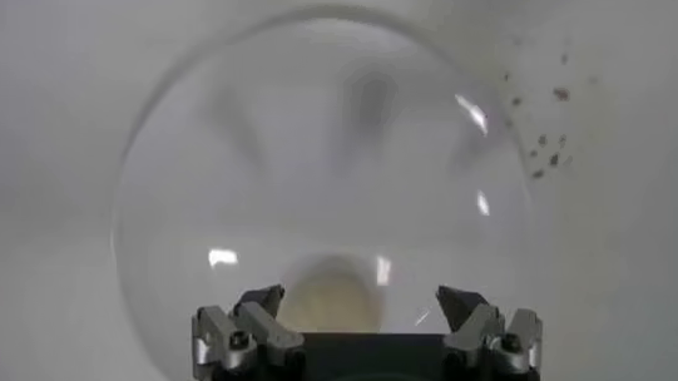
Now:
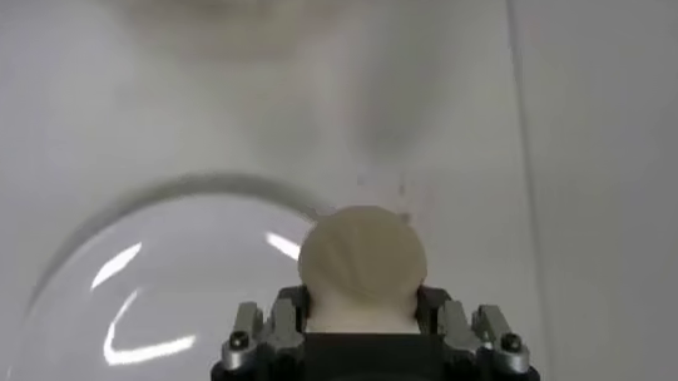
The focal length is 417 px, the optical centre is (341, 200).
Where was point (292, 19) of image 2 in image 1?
out of view
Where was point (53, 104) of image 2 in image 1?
out of view
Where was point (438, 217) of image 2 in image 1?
[571, 138]
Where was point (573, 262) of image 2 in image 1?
out of view
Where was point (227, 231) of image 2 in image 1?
[344, 115]
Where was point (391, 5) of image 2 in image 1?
out of view
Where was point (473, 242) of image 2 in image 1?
[604, 172]
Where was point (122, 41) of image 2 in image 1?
out of view
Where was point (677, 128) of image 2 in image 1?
out of view
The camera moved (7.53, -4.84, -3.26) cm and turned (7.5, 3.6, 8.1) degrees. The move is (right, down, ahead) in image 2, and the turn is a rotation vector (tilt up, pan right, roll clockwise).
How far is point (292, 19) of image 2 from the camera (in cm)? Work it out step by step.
Same point in image 1: out of view, so can't triangulate
Depth ≈ 39.9 cm
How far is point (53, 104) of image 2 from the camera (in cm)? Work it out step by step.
Same point in image 1: out of view, so can't triangulate
Depth ≈ 35.5 cm
